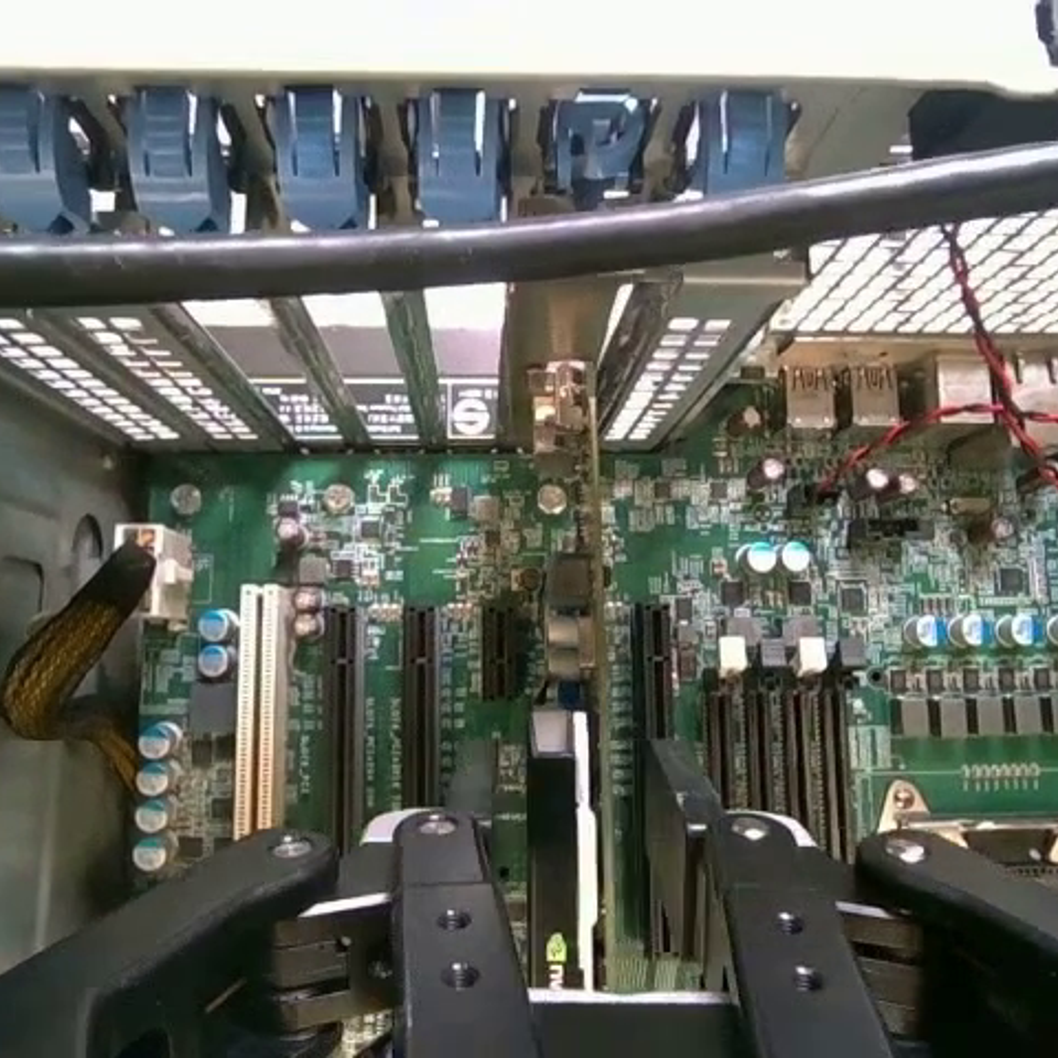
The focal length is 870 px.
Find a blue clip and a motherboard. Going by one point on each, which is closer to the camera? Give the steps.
Blue clip: at (173, 153), depth ≈ 11.8 cm
Motherboard: at (918, 640), depth ≈ 23.0 cm
Compare the depths: 11.8 < 23.0
Closer to the camera: blue clip
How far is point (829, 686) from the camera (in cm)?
22.9
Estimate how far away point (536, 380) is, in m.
0.177
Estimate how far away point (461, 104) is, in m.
0.118
